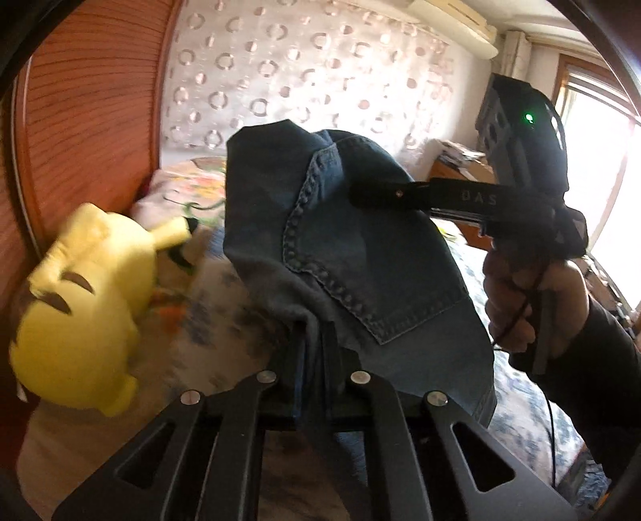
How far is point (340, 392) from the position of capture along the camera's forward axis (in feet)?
0.246

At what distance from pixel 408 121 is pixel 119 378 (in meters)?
2.223

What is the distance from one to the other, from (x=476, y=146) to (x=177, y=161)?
8.745ft

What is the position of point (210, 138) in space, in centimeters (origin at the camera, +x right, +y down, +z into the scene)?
(-79.2, -99.3, 157.0)

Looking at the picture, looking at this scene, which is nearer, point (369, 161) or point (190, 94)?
point (369, 161)

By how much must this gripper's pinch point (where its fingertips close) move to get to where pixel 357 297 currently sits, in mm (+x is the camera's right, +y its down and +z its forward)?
(25, -18, 12)

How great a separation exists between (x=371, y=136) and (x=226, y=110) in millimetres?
1142

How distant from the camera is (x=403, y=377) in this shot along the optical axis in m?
0.126

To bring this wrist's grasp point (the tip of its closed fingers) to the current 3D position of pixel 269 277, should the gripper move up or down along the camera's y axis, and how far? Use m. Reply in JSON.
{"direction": "up", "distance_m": 0.030}

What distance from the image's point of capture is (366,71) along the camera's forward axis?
4.533 feet

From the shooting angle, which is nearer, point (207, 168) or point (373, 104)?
point (207, 168)

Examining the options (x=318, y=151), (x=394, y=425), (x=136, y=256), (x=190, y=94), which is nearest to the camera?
(x=394, y=425)

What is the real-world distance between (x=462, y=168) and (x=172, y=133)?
7.612ft

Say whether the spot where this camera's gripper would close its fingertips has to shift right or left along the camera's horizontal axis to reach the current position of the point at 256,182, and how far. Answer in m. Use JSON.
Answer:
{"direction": "left", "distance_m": 0.036}

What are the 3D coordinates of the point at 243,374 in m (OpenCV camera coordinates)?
(-0.052, 0.077, 0.163)

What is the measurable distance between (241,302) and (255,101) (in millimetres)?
1790

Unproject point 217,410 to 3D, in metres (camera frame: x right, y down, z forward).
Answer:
(-0.031, 0.045, 0.066)

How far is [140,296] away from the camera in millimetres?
362

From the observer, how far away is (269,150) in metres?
0.140

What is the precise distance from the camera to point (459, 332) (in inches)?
5.42

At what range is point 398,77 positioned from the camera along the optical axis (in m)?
1.409

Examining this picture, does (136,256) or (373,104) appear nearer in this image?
(136,256)

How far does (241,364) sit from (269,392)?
4.26 inches

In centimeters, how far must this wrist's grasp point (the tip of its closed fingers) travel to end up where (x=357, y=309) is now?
2.9

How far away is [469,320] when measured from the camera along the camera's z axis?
0.461 feet

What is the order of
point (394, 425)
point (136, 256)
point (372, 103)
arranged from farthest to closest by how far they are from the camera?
point (372, 103) → point (136, 256) → point (394, 425)

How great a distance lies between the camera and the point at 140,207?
22.45 inches
